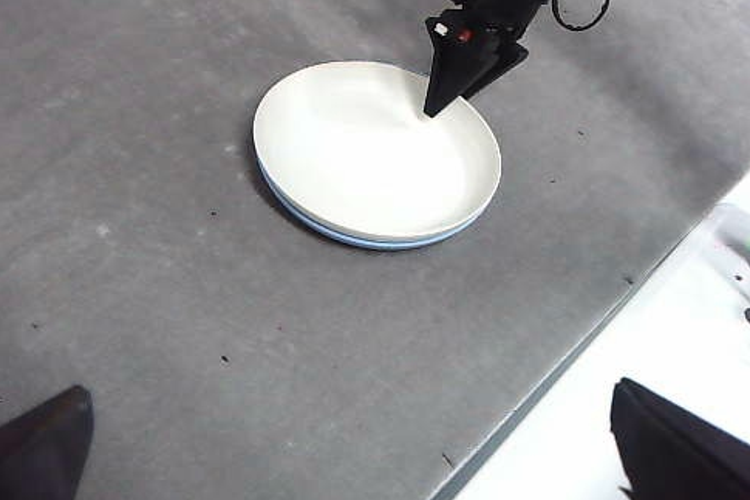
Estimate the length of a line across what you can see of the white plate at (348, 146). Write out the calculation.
Actual size: about 19.9 cm
Edge pixels: (257, 151), (498, 151)
Apparent size = 498 - 257 = 241 px
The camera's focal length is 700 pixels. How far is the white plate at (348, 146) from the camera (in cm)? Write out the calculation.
Depth = focal length * actual size / apparent size = 700 * 19.9 / 241 = 57.8 cm
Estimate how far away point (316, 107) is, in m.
0.598
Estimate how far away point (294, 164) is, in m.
0.560
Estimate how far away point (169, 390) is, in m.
0.447
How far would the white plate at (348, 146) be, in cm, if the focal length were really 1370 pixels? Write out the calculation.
Depth = focal length * actual size / apparent size = 1370 * 19.9 / 241 = 113.1 cm
